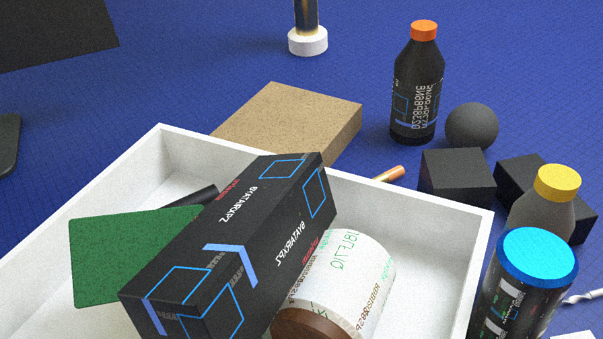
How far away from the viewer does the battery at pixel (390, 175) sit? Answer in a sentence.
The camera sees the battery at pixel (390, 175) at a depth of 55.6cm.
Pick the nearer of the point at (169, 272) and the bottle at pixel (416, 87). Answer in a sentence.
The point at (169, 272) and the bottle at pixel (416, 87) differ in depth, and the closer of them is the point at (169, 272).
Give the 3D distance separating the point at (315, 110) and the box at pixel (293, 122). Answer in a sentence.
The box at pixel (293, 122) lies at a distance from the point at (315, 110) of about 4.0cm.
